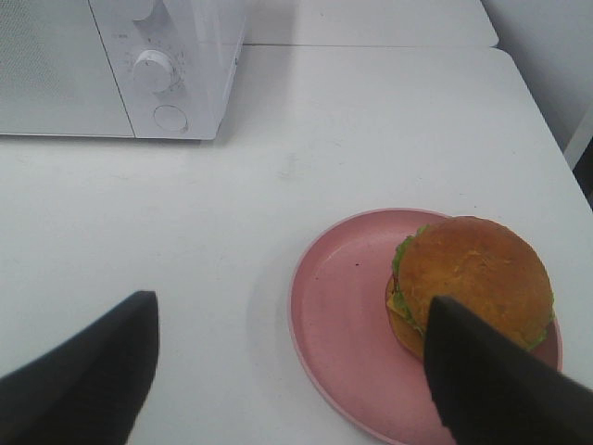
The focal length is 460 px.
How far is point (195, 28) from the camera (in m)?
0.435
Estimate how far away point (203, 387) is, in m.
0.356
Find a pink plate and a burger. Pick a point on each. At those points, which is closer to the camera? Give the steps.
Pink plate: at (338, 307), depth ~ 39.3 cm
Burger: at (473, 279), depth ~ 29.1 cm
Comparison: 29.1 < 39.3
Closer: burger
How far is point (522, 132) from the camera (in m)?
0.556
